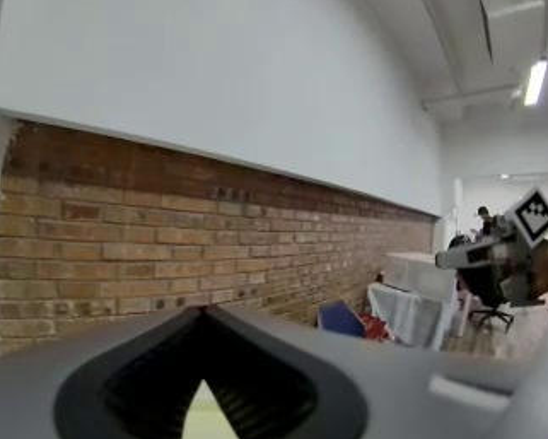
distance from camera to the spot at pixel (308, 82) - 1089 mm
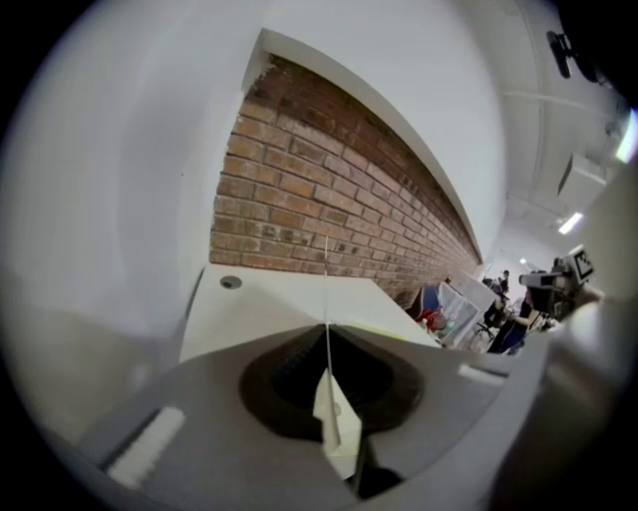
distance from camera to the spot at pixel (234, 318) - 311 mm
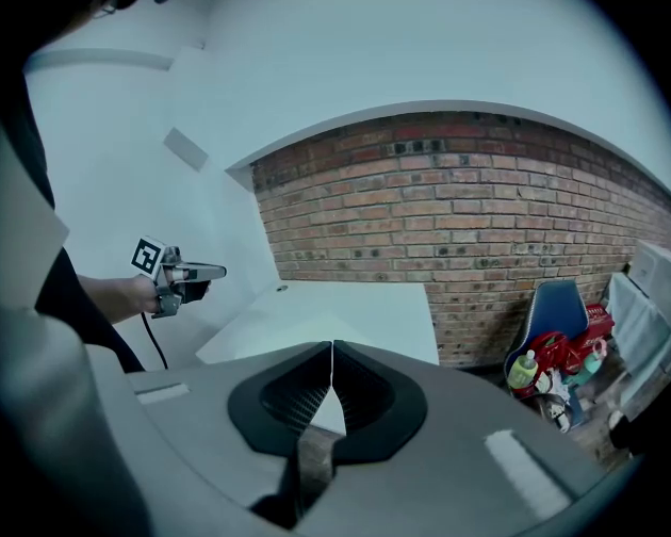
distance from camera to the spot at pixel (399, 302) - 595 mm
